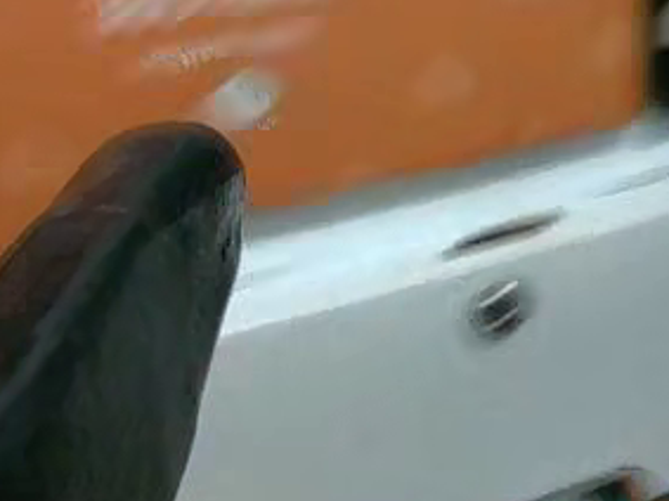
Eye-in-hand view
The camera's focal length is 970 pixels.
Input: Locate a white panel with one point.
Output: (549, 343)
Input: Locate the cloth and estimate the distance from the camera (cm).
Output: cloth not visible
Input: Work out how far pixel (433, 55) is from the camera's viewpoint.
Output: about 30.4 cm
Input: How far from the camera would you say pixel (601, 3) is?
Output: about 30.4 cm
